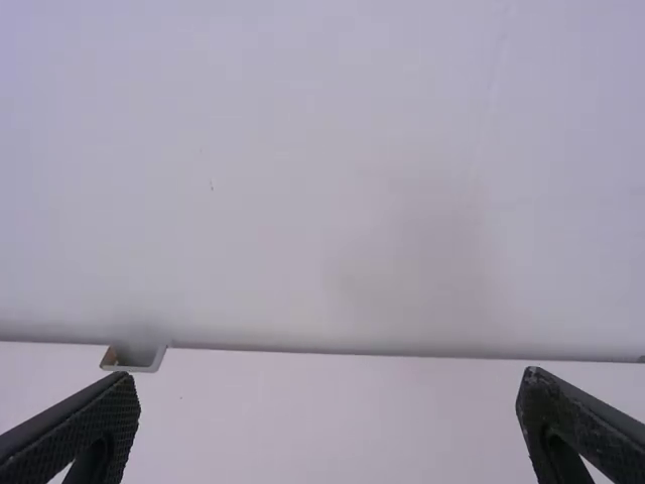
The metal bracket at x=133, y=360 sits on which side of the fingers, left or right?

left

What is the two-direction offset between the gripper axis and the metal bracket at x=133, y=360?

left 22.8 centimeters; down 25.3 centimeters

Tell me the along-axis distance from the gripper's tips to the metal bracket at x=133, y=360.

approx. 29.0 centimeters

